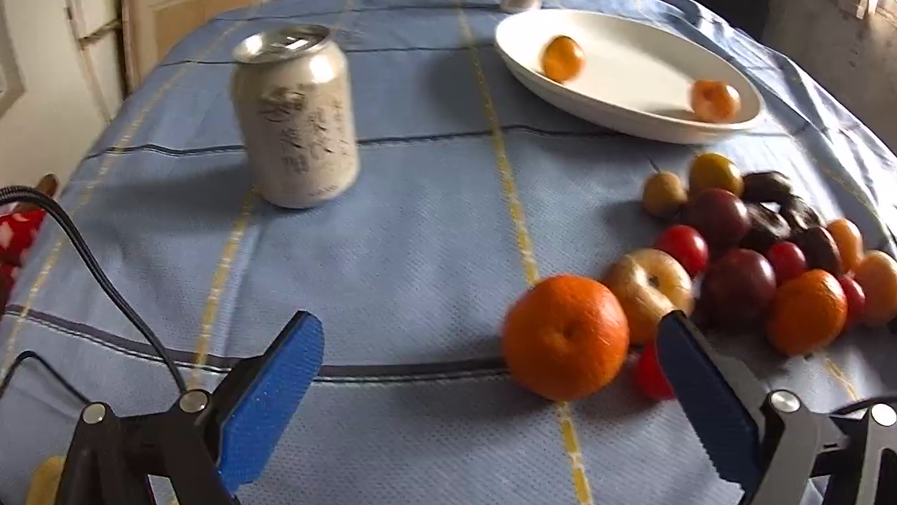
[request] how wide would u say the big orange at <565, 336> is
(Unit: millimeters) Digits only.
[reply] 47
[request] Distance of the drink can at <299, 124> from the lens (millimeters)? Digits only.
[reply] 179
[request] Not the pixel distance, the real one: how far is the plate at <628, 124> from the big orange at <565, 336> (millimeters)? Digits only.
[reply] 174
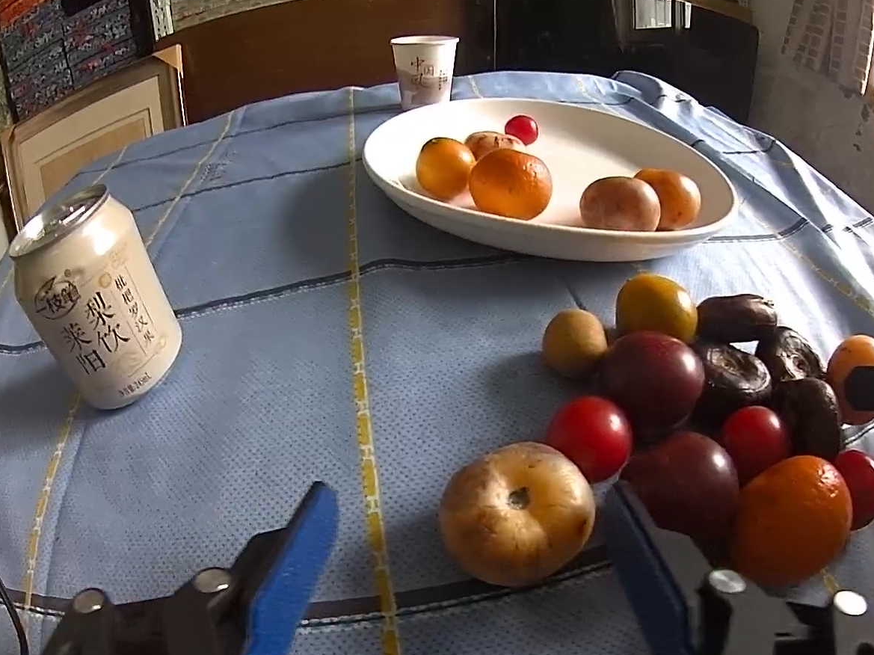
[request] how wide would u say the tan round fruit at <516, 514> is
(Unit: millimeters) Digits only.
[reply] 43
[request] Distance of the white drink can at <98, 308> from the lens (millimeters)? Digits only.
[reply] 136
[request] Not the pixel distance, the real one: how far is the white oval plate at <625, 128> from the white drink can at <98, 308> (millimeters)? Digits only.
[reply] 400
